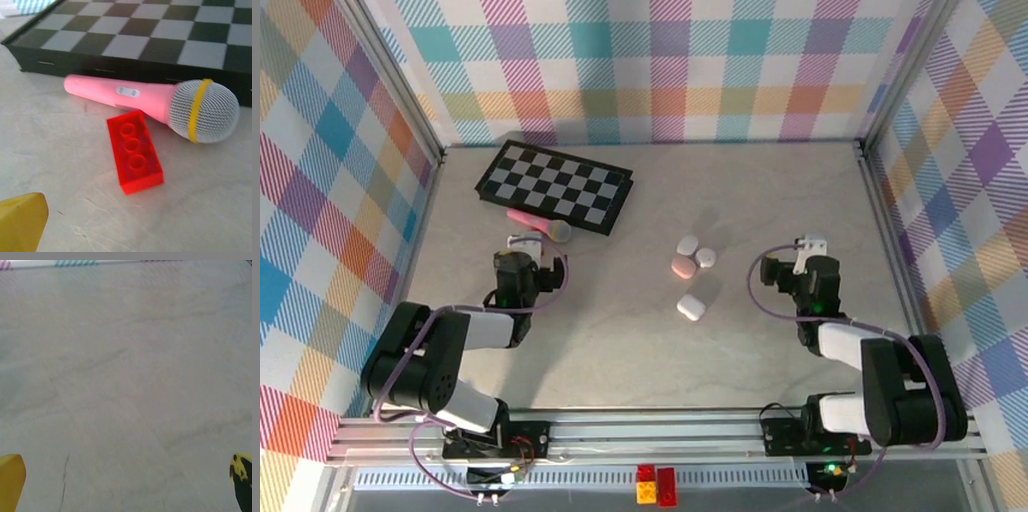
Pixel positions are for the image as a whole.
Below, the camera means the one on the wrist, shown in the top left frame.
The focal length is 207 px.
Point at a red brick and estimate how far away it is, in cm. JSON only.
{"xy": [135, 152], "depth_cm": 15.6}
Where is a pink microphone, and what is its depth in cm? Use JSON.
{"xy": [157, 103], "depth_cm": 17.0}
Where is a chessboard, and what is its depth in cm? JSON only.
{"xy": [194, 32], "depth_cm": 21.9}
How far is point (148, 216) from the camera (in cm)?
14.9
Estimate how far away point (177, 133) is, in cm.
17.2
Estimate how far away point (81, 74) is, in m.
0.240
